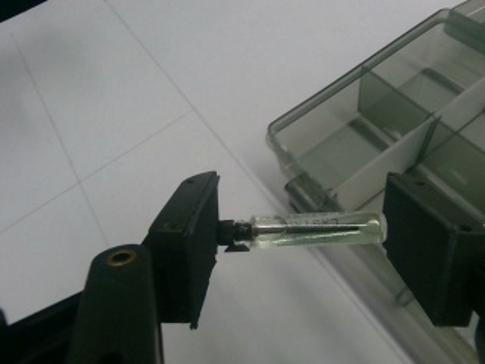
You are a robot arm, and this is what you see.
**What is the distance between the camera and the small tube (millimeters)? Number only.**
84

**I need the length of the small tube. (Unit: millimeters) Number only.**
37

